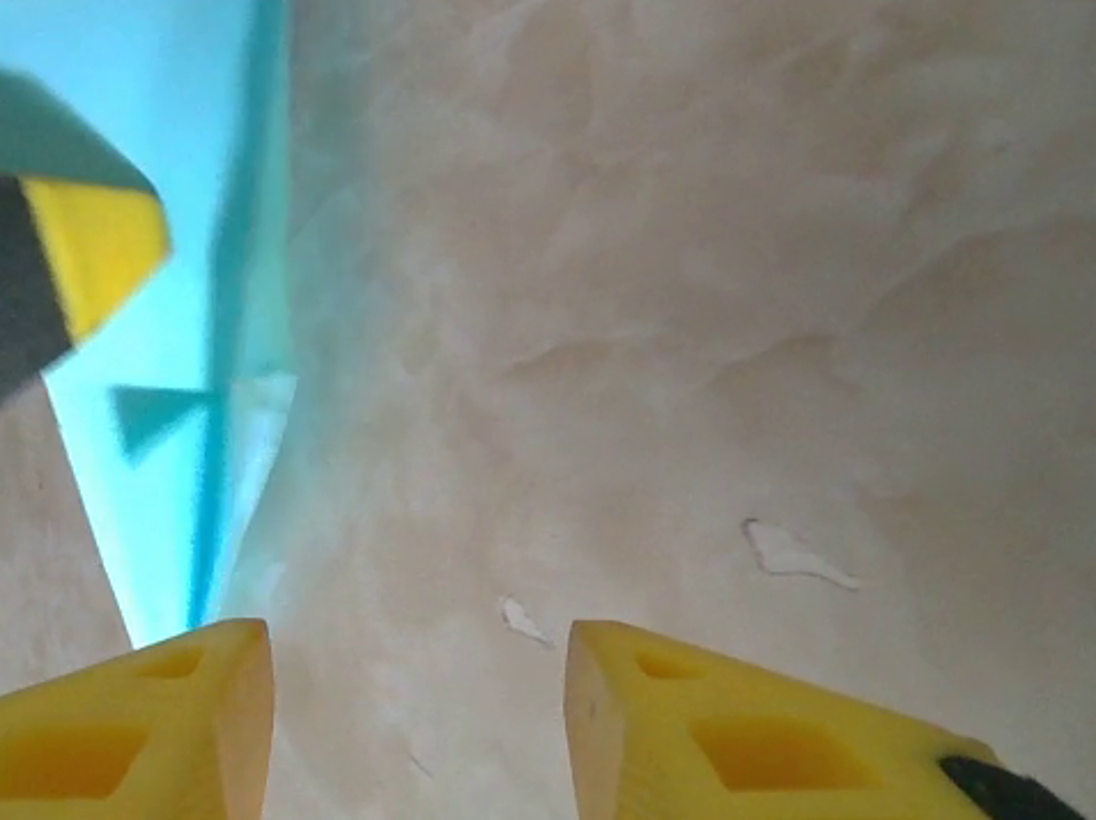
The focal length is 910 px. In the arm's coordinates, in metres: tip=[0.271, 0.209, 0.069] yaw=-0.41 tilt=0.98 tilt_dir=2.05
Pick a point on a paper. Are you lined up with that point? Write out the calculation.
Paper: at (173, 129)
Spot straight below the gripper: (726, 589)
Offset right in the picture ≈ -0.116 m
Offset up in the picture ≈ 0.090 m
Picture right, in the arm's axes = (cos(yaw), sin(yaw)) = (cos(-0.41), sin(-0.41)) = (0.917, -0.399)
Picture up, in the arm's axes = (-sin(yaw), cos(yaw)) = (0.399, 0.917)
Move = offset right · picture right + offset up · picture up = -0.116 · (0.917, -0.399) + 0.090 · (0.399, 0.917) = (-0.070, 0.129) m
Target = tip + move = (0.271, 0.209) + (-0.070, 0.129) = (0.201, 0.338) m
Distance to move = √((-0.070)² + 0.129²) = 0.147 m
Lined up (within 0.02 m)? 0.147 ≥ 0.02, so no
